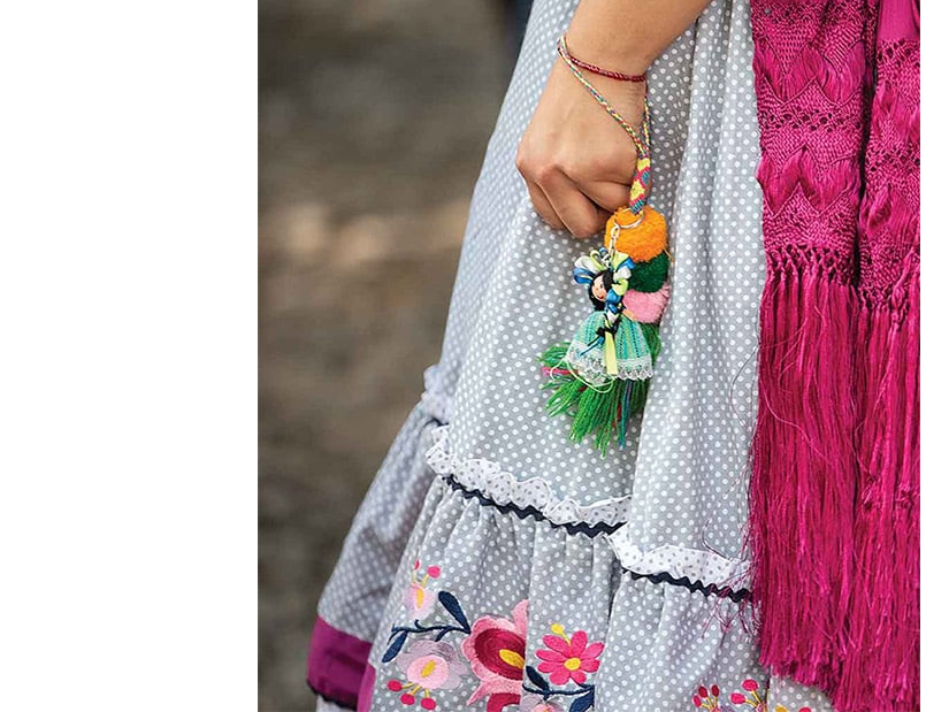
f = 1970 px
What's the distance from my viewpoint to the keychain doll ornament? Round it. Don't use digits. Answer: one hundred twenty-six centimetres
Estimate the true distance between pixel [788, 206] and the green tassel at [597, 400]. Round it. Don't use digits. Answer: eighteen centimetres
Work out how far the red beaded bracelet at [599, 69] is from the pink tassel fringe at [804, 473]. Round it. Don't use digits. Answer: twenty-nine centimetres
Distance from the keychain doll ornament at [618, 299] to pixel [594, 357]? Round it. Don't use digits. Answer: four centimetres
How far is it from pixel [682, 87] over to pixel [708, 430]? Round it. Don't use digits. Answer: twenty-two centimetres
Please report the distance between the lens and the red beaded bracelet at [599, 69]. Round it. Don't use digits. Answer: one hundred twenty-six centimetres
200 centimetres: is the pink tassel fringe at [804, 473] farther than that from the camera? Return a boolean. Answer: false
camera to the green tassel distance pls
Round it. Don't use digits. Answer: one hundred twenty-eight centimetres
